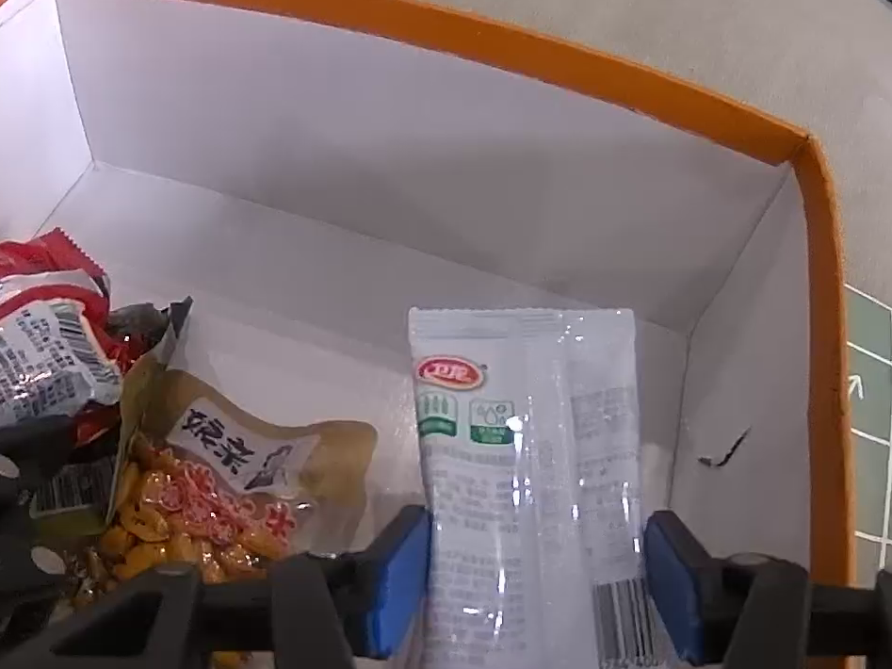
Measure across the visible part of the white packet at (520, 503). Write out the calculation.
Real size ~ 4.3 cm
Edges: (428, 507), (640, 498)
Size in the image = sqrt((640 - 428)**2 + (507 - 498)**2) = 212 px
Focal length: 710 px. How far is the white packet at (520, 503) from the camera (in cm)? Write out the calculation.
Depth = focal length * real size / size in the image = 710 * 4.3 / 212 = 14.4 cm
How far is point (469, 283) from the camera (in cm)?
27.6
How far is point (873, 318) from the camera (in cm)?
33.2
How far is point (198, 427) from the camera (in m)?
0.21
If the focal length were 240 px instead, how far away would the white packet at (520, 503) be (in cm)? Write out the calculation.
Depth = focal length * real size / size in the image = 240 * 4.3 / 212 = 4.9 cm
